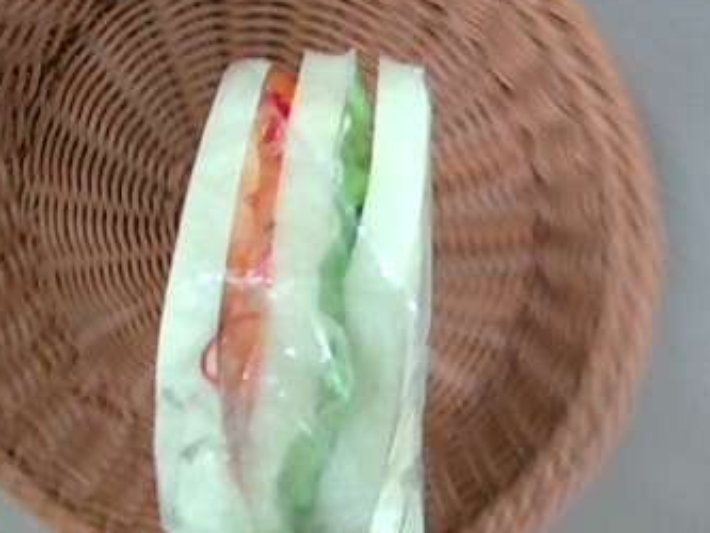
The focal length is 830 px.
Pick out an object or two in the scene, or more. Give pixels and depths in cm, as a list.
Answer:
- coarse woven wicker basket (18,124): 34.0 cm
- sandwich (305,340): 12.9 cm

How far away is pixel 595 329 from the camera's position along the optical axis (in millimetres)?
270

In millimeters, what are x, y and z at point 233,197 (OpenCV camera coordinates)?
(-20, -12, 138)

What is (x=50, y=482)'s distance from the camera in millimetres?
347

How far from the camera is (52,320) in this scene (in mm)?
366

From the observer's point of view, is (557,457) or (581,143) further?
(557,457)

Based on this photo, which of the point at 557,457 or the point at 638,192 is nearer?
the point at 638,192

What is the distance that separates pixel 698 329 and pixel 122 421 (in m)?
0.244

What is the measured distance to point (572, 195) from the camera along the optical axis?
27.5 centimetres

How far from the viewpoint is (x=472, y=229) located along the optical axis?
0.307m

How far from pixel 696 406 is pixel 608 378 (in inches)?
2.99

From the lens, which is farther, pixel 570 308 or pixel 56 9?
pixel 56 9

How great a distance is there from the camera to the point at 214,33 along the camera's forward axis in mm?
311

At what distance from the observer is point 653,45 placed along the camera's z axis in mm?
288

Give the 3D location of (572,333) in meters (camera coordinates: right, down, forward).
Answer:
(0.075, 0.023, 0.284)

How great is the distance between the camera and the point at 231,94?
148mm

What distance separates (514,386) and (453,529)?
0.057 m

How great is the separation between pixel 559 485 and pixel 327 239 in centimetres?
18.7
